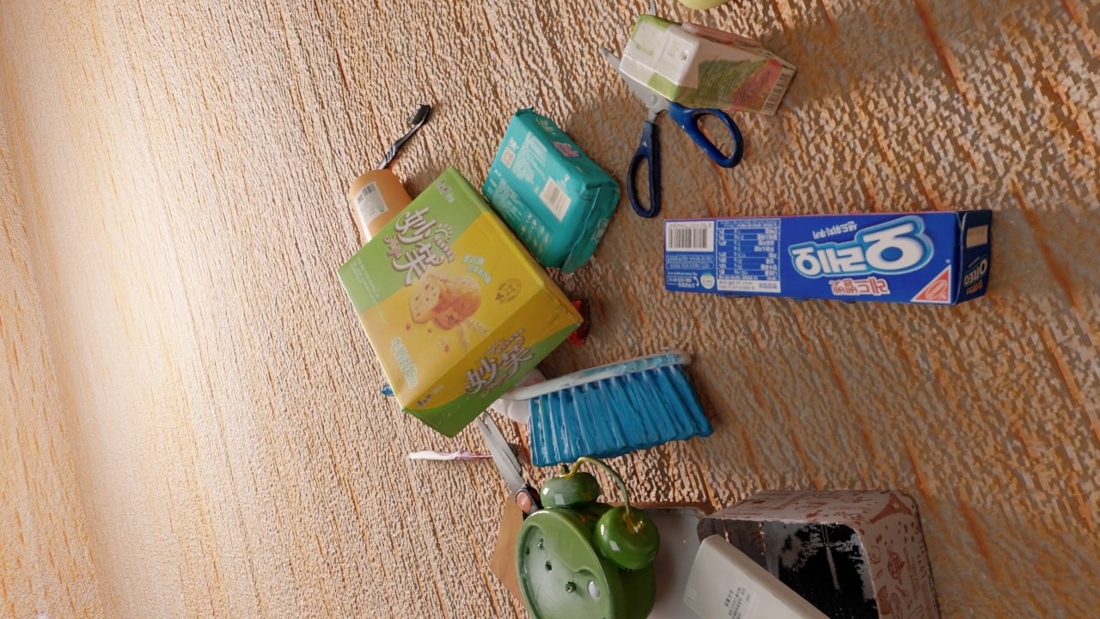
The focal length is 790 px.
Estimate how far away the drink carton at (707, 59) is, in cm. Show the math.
Edge pixels: (625, 47), (786, 90)
Actual size parallel to the image plane ≈ 11.1 cm
Apparent size = √((786 − 625)² + (90 − 47)²) = 167 px
Distance = focal length × actual size / apparent size = 790 × 11.1 / 167 = 52.5 cm
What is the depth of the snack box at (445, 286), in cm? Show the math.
Edge pixels: (378, 227), (514, 385)
Actual size parallel to the image plane ≈ 18.7 cm
Apparent size = √((514 − 378)² + (385 − 227)²) = 208 px
Distance = focal length × actual size / apparent size = 790 × 18.7 / 208 = 71.0 cm
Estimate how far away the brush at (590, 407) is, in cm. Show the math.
Edge pixels: (491, 407), (689, 363)
Actual size parallel to the image plane ≈ 17.7 cm
Apparent size = √((689 − 491)² + (407 − 363)²) = 203 px
Distance = focal length × actual size / apparent size = 790 × 17.7 / 203 = 68.9 cm
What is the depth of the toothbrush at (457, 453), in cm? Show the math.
Edge pixels: (408, 456), (515, 450)
Actual size parallel to the image plane ≈ 11.8 cm
Apparent size = √((515 − 408)² + (456 − 450)²) = 107 px
Distance = focal length × actual size / apparent size = 790 × 11.8 / 107 = 87.1 cm
